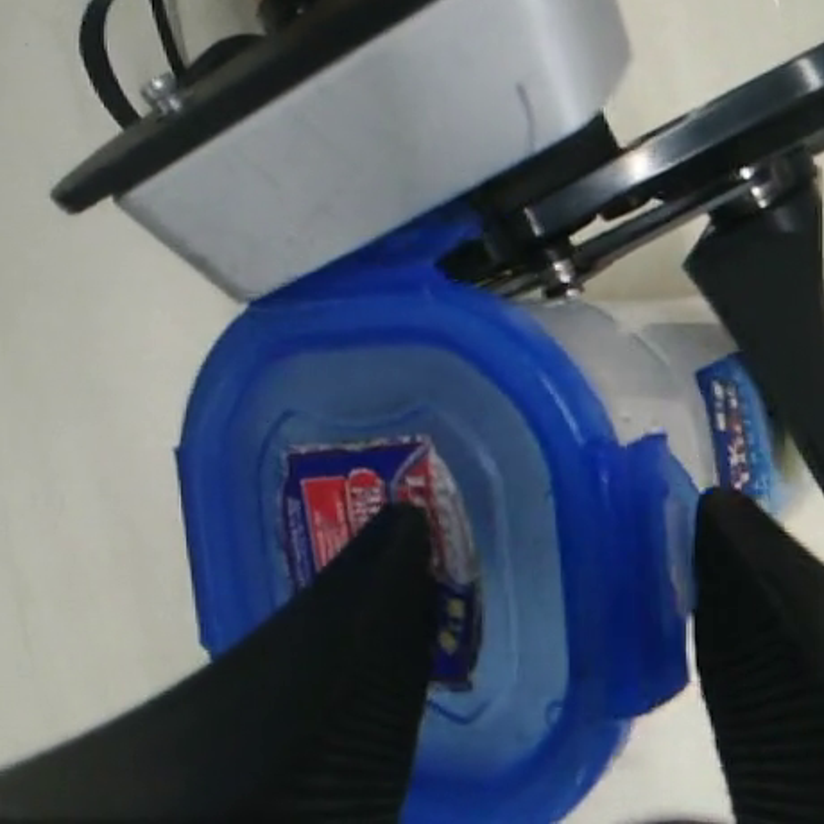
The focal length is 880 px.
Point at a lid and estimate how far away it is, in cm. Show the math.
Pixel: (369, 386)
Opposite edges: (233, 327), (619, 741)
Apparent size = sqrt((619 - 233)^2 + (741 - 327)^2) = 566 px
Real size: about 7.6 cm
Depth = focal length * real size / apparent size = 880 * 7.6 / 566 = 11.8 cm
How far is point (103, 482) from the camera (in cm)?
26.0
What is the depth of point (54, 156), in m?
0.258
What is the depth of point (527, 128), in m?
0.098
